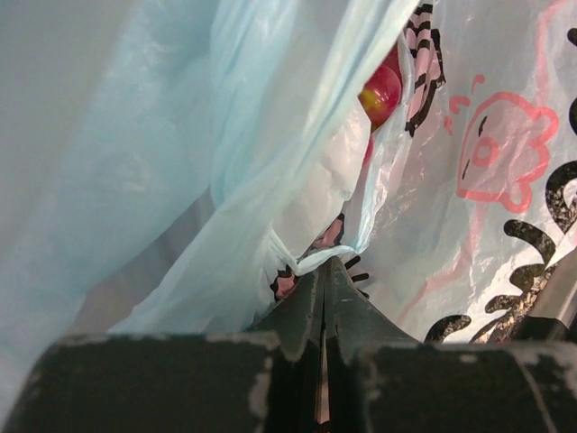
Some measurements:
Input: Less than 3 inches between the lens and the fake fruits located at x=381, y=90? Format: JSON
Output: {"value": false}
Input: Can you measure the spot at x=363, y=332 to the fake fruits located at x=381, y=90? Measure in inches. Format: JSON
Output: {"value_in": 3.5}
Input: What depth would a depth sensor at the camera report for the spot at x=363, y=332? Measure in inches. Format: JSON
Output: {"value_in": 3.1}
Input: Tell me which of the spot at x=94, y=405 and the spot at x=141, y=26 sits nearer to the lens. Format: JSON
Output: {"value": "spot at x=94, y=405"}
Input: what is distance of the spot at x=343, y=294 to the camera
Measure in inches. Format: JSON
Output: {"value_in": 4.0}
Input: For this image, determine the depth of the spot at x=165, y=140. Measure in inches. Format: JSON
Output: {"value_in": 5.5}
